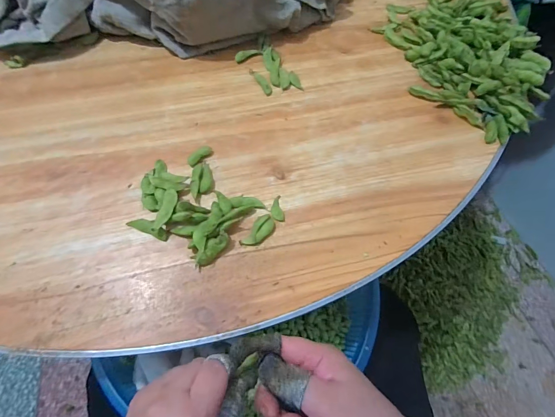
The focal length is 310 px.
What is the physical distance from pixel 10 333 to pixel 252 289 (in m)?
0.225

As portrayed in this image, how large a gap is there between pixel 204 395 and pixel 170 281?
0.395 ft

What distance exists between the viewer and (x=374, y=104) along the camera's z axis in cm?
42.6

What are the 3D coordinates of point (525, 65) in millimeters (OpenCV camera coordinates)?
(350, -201, 438)

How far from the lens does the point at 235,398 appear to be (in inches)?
9.95

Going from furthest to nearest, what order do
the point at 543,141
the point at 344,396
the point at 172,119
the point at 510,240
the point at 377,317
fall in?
the point at 510,240 → the point at 543,141 → the point at 377,317 → the point at 172,119 → the point at 344,396

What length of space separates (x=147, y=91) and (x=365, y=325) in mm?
441

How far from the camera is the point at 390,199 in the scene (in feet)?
1.185

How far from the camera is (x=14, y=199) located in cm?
34.1

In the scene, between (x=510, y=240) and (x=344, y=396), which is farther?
(x=510, y=240)

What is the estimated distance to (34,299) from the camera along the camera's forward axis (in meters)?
0.299

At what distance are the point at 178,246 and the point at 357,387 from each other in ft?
0.702

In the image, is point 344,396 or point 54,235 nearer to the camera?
point 344,396

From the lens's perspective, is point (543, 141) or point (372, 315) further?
point (543, 141)

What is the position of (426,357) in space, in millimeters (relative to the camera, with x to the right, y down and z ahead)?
(455, 457, 948)

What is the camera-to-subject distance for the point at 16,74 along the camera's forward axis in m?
0.415

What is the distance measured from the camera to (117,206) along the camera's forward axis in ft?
1.128

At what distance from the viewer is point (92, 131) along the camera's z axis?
15.03 inches

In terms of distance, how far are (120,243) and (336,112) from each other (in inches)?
12.09

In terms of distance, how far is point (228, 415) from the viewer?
244mm

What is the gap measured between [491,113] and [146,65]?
475 millimetres

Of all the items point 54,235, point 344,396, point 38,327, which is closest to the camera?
point 344,396

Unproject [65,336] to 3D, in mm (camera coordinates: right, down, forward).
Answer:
(-196, 118, 287)
